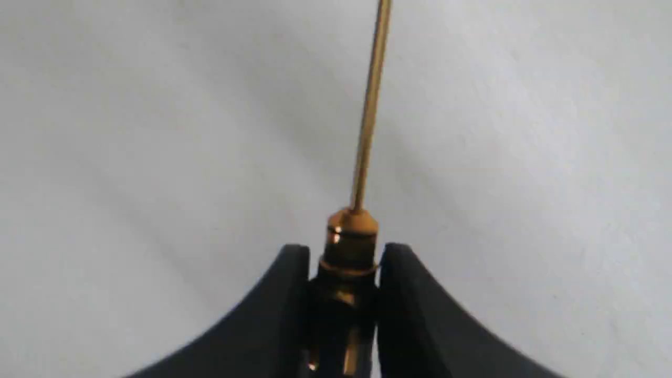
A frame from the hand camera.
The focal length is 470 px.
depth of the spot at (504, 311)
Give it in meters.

0.19 m

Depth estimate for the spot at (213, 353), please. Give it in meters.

0.07 m

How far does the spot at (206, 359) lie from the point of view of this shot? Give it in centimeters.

7 cm

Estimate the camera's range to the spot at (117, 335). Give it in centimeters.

21 cm

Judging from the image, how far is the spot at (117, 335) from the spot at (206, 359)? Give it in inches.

7 in

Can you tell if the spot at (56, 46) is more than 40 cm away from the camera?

no

